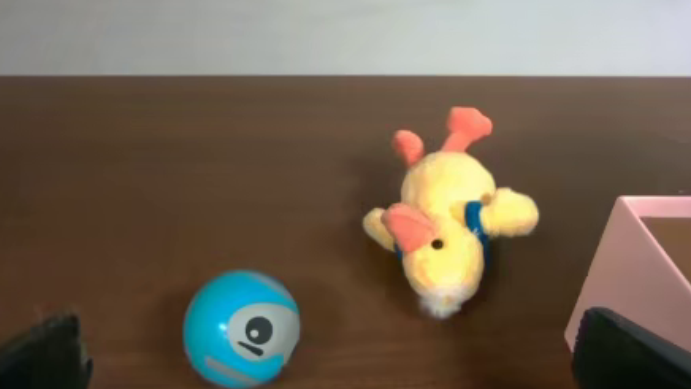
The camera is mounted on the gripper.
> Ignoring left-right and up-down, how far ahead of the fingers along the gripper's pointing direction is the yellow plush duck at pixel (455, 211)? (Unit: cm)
~20.8 centimetres
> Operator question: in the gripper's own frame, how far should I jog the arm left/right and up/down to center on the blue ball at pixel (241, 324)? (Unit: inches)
left by 1.7 inches and down by 4.1 inches
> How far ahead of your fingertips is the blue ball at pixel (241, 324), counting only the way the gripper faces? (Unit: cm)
~11.0 centimetres
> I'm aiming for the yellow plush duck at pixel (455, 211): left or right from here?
right
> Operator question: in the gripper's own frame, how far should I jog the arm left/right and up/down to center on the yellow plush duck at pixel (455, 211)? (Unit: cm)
right by 7.6 centimetres and down by 10.3 centimetres
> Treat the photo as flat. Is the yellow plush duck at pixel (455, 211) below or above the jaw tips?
above
